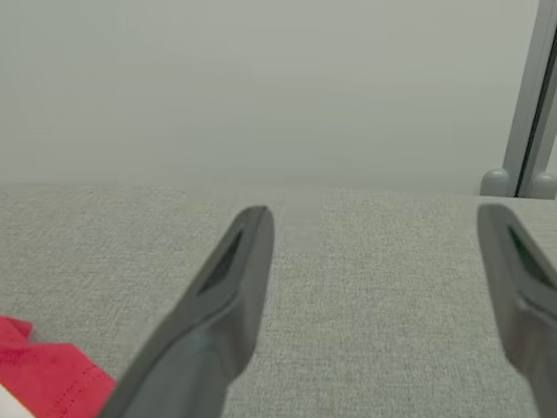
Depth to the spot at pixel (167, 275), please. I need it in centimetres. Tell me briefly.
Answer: In camera coordinates, the spot at pixel (167, 275) has a depth of 31.7 cm.
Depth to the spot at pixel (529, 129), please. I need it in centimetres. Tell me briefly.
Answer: In camera coordinates, the spot at pixel (529, 129) has a depth of 67.3 cm.
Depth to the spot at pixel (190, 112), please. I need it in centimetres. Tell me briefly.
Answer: In camera coordinates, the spot at pixel (190, 112) has a depth of 73.4 cm.
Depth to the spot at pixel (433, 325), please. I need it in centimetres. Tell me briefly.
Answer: In camera coordinates, the spot at pixel (433, 325) has a depth of 26.6 cm.
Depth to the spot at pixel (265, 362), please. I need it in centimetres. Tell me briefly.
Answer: In camera coordinates, the spot at pixel (265, 362) has a depth of 25.4 cm.
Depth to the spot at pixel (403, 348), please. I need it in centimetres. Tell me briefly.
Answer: In camera coordinates, the spot at pixel (403, 348) has a depth of 25.3 cm.
